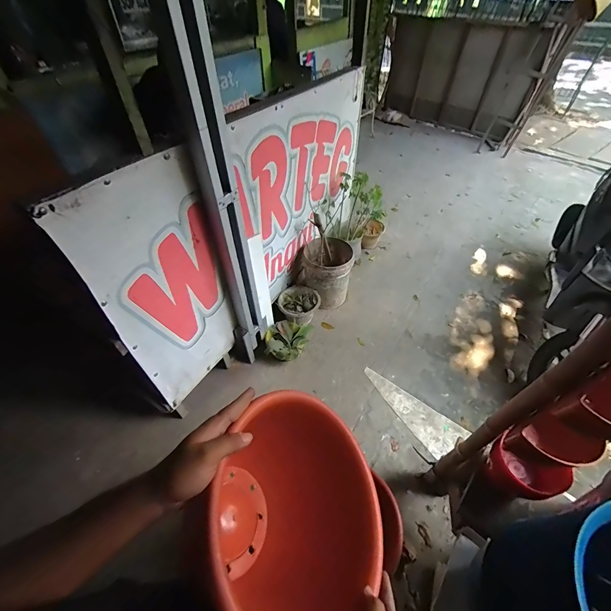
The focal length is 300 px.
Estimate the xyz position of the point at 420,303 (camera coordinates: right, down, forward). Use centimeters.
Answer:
(74.3, -1.3, 195.3)

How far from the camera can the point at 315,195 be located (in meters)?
1.732

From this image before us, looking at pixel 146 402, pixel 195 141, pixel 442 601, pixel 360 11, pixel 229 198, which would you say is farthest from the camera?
pixel 360 11

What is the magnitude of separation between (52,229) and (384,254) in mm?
1990

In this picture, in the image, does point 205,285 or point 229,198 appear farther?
point 205,285

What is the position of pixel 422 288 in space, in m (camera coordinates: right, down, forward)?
(0.791, -0.118, 2.039)

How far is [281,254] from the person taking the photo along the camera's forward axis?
65.42 inches

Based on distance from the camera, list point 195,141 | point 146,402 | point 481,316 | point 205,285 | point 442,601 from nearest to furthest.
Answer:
1. point 442,601
2. point 195,141
3. point 205,285
4. point 146,402
5. point 481,316

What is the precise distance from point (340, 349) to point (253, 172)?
1031mm

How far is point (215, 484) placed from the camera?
321mm

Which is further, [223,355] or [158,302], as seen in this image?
[223,355]

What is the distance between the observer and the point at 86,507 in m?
0.312

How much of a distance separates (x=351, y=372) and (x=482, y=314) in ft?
3.179

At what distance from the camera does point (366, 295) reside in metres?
2.016

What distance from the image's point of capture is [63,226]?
693 mm

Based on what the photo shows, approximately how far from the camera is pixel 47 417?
3.512 feet

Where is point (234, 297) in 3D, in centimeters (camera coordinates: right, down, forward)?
(-32.2, -3.5, 137.9)

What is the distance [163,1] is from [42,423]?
132.4 cm

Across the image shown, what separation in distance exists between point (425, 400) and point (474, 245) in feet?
4.711

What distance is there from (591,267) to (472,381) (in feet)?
2.311

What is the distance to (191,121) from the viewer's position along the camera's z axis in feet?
2.844

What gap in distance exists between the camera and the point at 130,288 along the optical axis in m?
0.911

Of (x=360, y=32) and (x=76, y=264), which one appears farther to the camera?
(x=360, y=32)
